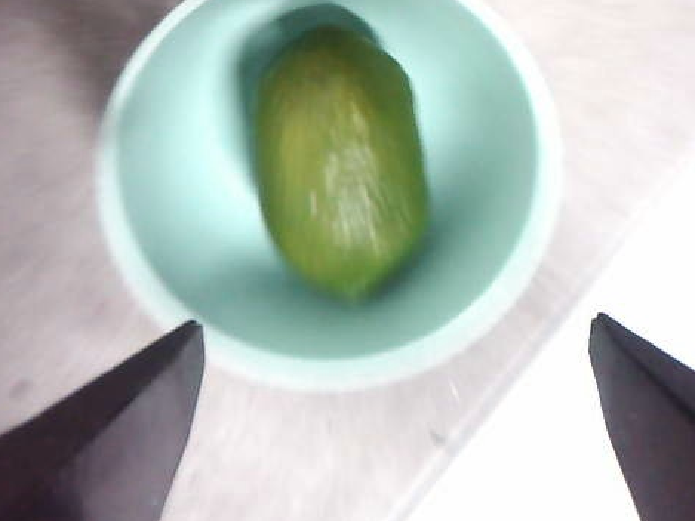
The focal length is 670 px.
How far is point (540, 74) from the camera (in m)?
0.24
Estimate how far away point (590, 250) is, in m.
0.26
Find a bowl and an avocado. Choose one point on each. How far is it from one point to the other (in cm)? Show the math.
Bowl: at (159, 190), depth ≈ 19.6 cm
Avocado: at (341, 163), depth ≈ 18.4 cm
Offset across the image ≈ 5.4 cm
Depth offset = 19.6 - 18.4 = 1.2 cm
Distance = √(offset across the image² + depth offset²) = √(5.4² + 1.2²) = 5.5 cm
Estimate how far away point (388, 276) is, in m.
0.21
